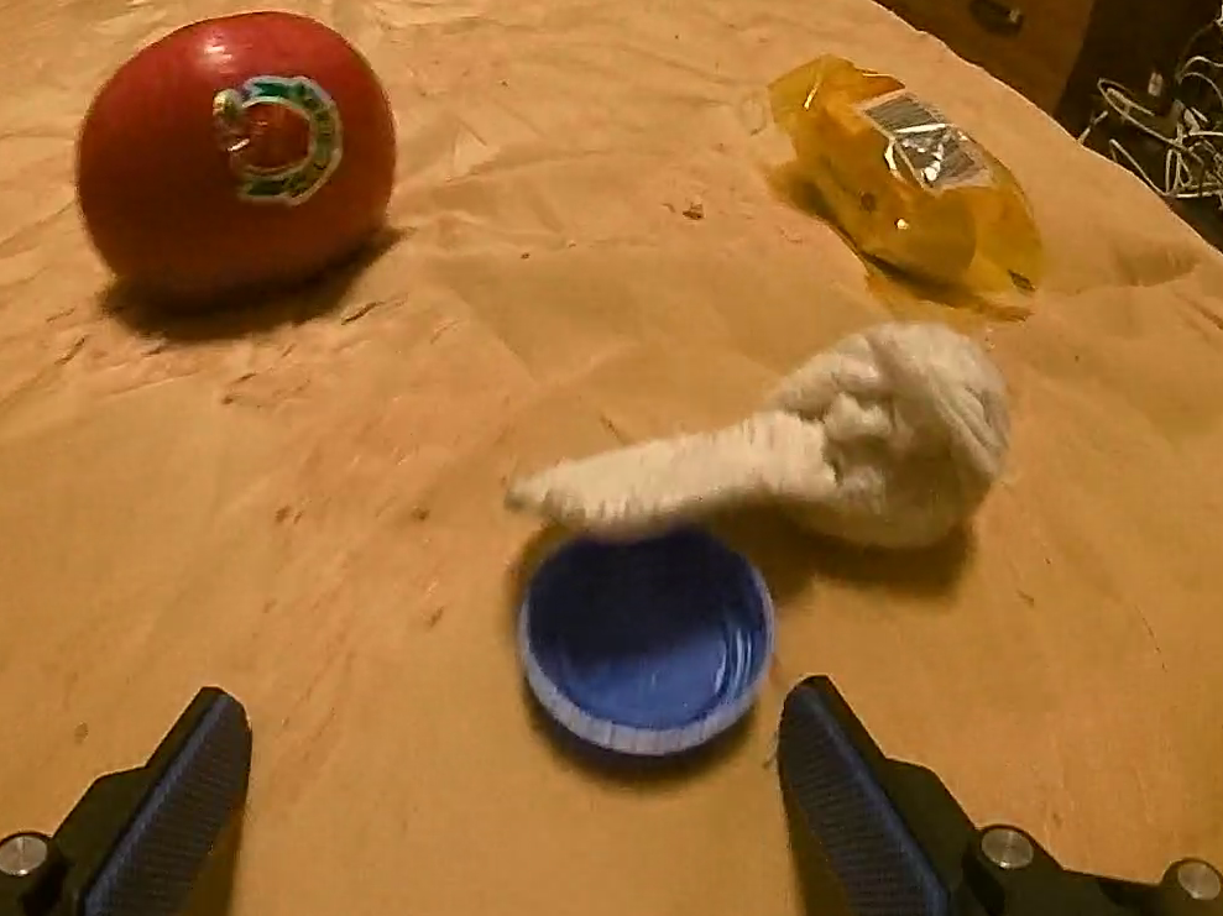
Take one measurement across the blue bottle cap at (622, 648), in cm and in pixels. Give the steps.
True span ≈ 4.1 cm
Endpoints: (521, 659), (774, 632)
Apparent span = √((774 - 521)² + (659 - 632)²) = 254 px
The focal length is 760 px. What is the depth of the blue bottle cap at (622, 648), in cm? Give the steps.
Distance from the camera = focal length · true span / apparent span = 760 · 4.1 / 254 = 12.3 cm
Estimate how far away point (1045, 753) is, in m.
0.115
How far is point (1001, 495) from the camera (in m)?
0.154
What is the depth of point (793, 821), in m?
0.109
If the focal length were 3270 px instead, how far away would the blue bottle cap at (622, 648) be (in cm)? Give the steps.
Distance from the camera = focal length · true span / apparent span = 3270 · 4.1 / 254 = 52.8 cm
